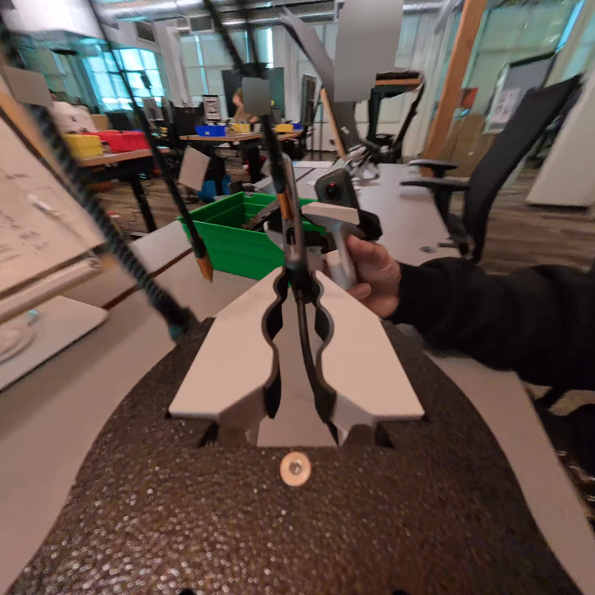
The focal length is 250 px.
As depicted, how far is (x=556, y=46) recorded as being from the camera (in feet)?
13.563

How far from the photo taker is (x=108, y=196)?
3.738m

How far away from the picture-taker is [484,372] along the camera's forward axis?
30.1 centimetres

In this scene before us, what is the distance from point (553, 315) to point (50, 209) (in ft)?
1.972

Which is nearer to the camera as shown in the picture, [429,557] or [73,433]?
[429,557]

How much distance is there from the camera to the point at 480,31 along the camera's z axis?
4740 millimetres

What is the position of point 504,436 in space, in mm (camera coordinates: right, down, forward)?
(199, 134, 240)

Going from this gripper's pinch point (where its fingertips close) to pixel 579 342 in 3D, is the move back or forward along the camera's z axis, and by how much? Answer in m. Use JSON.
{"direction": "forward", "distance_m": 0.120}

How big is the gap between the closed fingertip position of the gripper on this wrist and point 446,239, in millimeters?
614

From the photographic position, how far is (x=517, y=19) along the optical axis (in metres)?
4.327

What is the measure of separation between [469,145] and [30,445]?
5.836 metres

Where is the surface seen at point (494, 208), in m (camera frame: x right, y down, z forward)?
(2.486, -1.121, 3.152)

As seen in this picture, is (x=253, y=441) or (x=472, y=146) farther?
(x=472, y=146)

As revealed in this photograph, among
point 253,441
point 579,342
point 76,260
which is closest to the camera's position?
point 253,441

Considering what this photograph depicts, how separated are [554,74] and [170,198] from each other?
548.8cm

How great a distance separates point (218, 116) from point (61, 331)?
4.500 m

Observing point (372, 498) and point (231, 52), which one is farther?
point (231, 52)

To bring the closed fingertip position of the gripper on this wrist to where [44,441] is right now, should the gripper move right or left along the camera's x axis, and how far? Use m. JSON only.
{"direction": "left", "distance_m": 0.248}

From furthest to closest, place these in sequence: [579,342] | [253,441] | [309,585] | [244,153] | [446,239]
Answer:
1. [244,153]
2. [446,239]
3. [579,342]
4. [253,441]
5. [309,585]

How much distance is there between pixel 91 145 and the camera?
5.070 feet

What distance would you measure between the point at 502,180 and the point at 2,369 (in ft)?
4.504

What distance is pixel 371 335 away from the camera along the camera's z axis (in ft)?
0.290

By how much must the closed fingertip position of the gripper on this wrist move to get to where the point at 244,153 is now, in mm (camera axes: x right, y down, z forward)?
(-862, -2340, 3922)

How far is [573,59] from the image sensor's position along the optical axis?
3.405 metres

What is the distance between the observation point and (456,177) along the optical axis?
14.877 feet

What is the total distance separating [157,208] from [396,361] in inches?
151.68

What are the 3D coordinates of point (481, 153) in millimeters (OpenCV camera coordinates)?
(3138, -2457, 4252)
